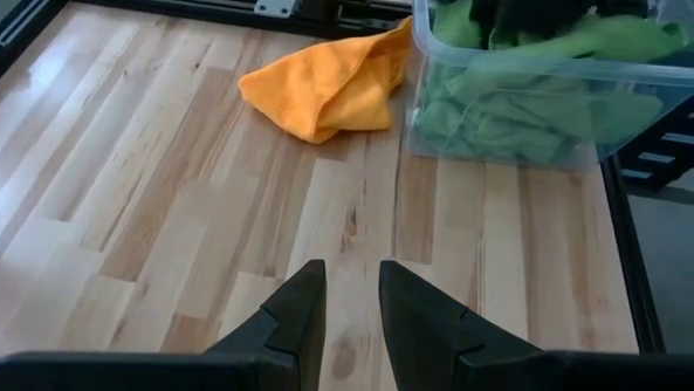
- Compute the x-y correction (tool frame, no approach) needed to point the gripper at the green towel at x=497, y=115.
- right: 0.157 m and up: 0.021 m
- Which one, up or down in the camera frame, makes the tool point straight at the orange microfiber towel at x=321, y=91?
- up
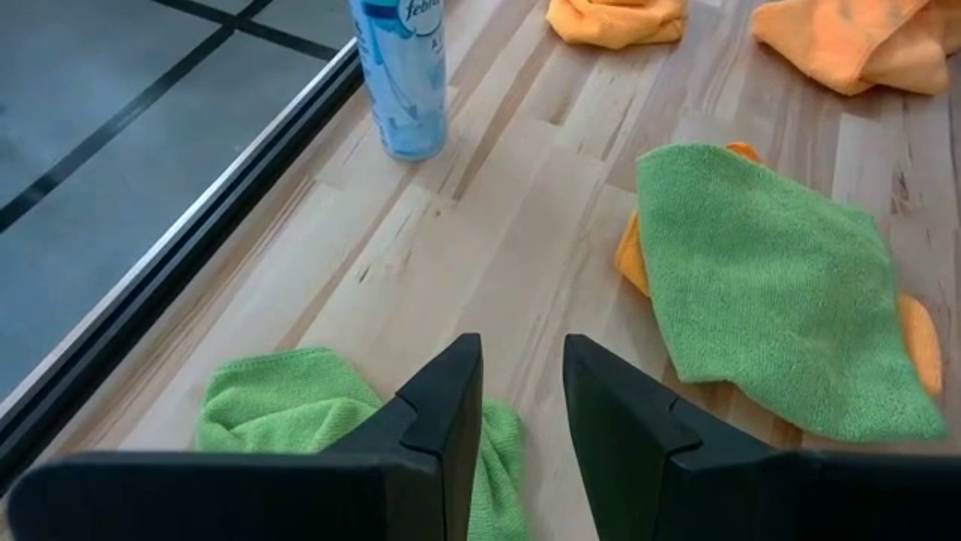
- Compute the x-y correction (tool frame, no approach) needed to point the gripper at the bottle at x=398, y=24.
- left: 0.063 m and up: 0.098 m
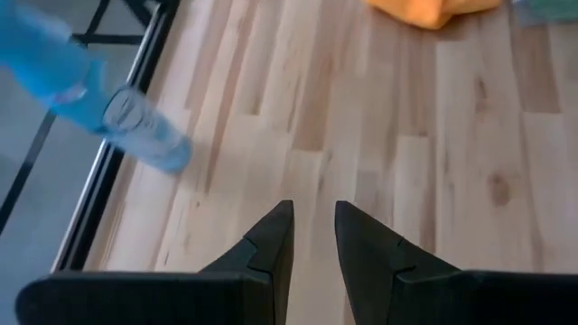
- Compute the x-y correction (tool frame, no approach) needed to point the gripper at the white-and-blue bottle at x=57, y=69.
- left: 0.182 m and up: 0.049 m
